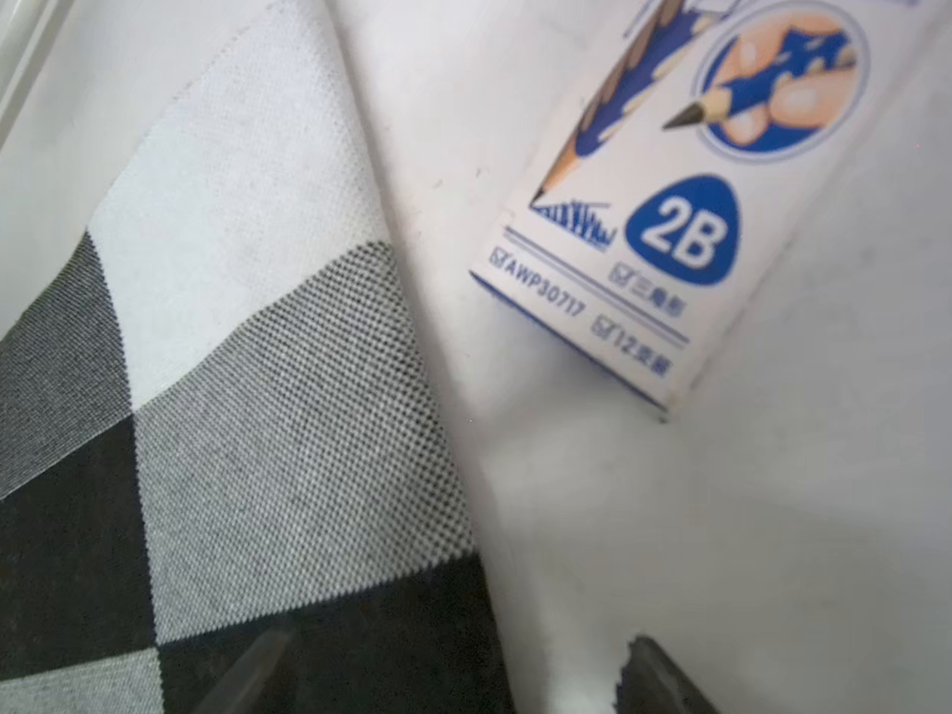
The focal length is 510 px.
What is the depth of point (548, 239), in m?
0.100
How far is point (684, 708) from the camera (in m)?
0.078
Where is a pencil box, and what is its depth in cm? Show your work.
Pixel: (755, 54)
Edges: (616, 15), (836, 168)
Size in pixels = √((836 − 616)² + (168 − 15)²) = 268 px
Physical size ≈ 4.8 cm
Depth = focal length × physical size ÷ size in pixels = 510 × 4.8 ÷ 268 = 9.1 cm
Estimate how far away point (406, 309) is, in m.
0.128
